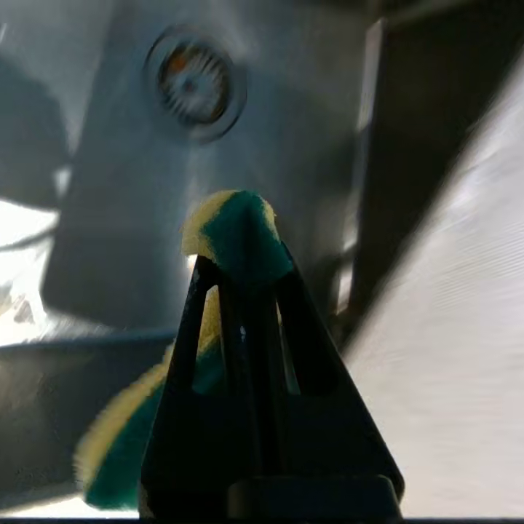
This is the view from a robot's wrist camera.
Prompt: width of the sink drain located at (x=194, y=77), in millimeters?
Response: 113

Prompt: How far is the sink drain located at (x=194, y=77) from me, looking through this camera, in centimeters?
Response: 49.0

